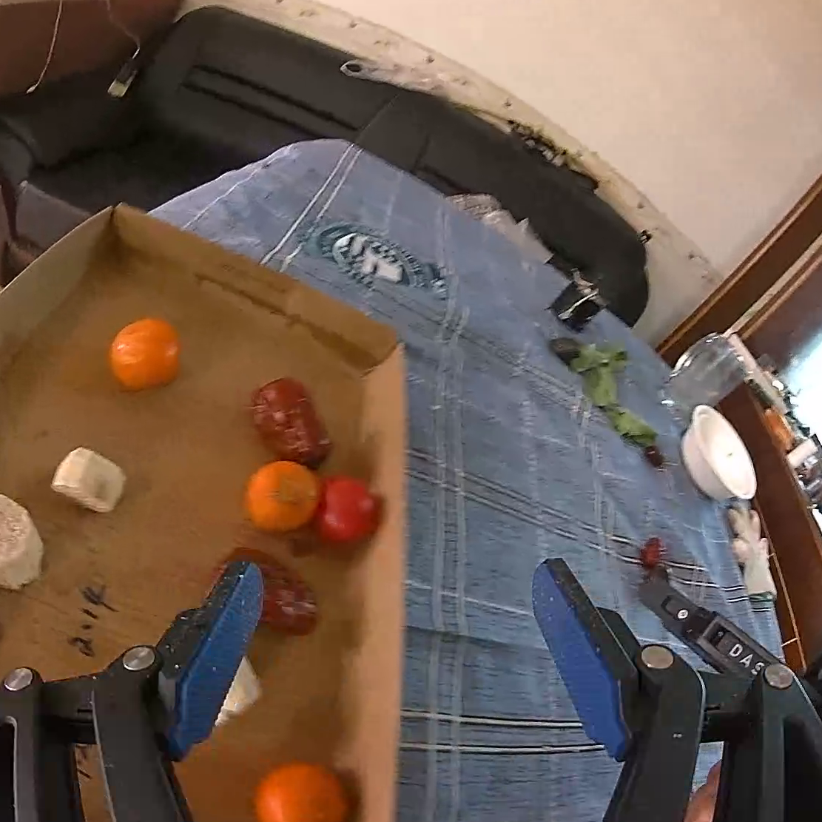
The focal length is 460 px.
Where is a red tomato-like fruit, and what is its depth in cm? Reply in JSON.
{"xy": [349, 510], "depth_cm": 20.2}
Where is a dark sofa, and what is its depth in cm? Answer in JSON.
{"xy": [268, 94], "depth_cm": 102.7}
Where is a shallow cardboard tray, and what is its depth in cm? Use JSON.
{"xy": [393, 508], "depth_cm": 20.8}
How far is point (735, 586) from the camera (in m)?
0.422
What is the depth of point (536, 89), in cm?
112.5
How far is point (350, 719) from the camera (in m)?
0.160
